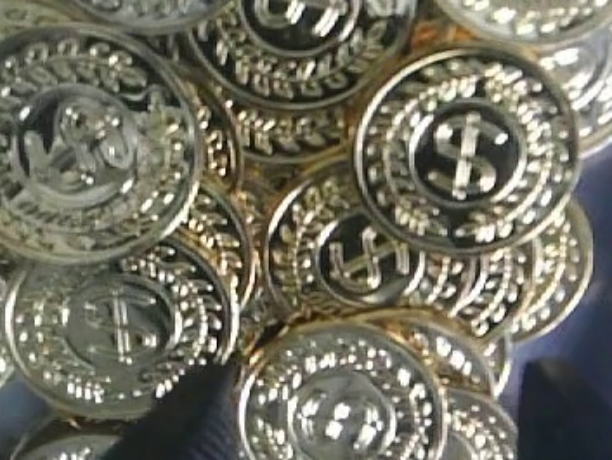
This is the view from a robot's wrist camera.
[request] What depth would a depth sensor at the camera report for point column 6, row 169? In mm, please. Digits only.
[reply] 121
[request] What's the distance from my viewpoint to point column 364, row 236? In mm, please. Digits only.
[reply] 126
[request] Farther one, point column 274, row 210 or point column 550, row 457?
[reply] point column 274, row 210
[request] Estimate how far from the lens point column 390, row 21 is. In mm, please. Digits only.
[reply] 114
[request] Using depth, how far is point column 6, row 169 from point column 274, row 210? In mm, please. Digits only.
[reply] 37
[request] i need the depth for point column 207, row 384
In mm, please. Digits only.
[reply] 107
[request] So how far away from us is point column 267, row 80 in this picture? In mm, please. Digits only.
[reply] 118
